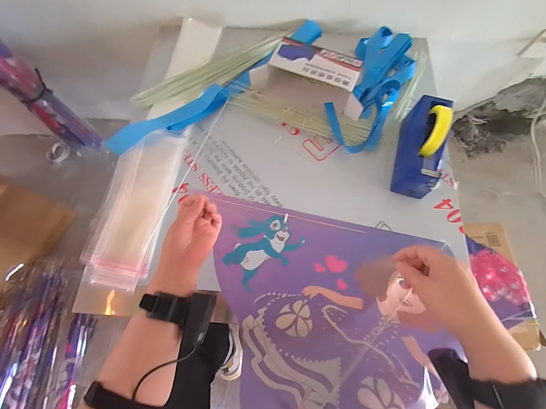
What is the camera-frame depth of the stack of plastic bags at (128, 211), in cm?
53.7
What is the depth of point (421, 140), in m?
0.492
